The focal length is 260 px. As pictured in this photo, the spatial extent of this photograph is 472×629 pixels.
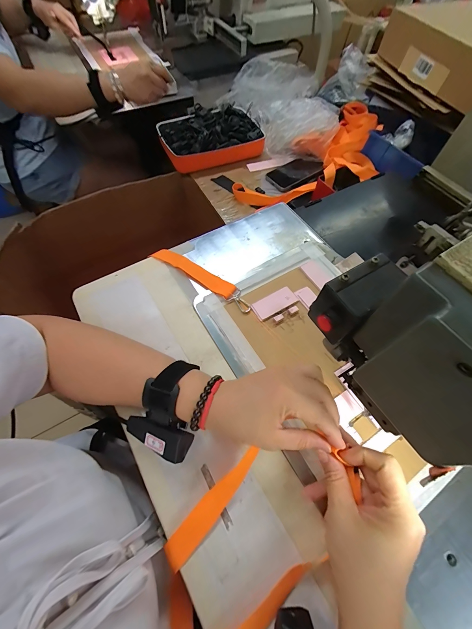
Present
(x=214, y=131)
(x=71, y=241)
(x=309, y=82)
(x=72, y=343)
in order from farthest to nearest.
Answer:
(x=309, y=82), (x=214, y=131), (x=71, y=241), (x=72, y=343)

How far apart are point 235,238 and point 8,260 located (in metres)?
0.48

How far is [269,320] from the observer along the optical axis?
386 millimetres

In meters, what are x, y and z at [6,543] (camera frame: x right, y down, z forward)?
(-0.154, 0.154, 0.176)

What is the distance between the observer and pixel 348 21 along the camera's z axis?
4.446 ft

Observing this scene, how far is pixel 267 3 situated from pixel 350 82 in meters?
0.52

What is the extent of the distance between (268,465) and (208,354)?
154mm

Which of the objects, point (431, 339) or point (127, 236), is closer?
point (431, 339)

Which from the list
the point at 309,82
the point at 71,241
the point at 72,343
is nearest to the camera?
the point at 72,343

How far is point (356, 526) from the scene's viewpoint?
220 mm

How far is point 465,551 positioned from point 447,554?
0.02 metres

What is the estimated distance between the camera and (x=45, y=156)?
831 mm

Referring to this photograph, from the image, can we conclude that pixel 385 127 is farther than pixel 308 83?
No

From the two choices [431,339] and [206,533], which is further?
[206,533]

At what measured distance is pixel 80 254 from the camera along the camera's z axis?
2.076 ft

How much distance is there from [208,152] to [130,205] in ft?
0.80

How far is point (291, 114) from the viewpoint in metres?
0.71

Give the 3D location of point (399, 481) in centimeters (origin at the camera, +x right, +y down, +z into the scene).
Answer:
(13.5, 13.9, 21.7)

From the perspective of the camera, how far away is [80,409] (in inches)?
23.83

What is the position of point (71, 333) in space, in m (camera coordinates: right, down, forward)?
(-0.192, 0.022, 0.306)

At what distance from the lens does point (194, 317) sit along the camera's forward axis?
38.8 centimetres

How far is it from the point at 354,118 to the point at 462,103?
0.822 feet

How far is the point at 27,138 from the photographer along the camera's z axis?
2.489 ft
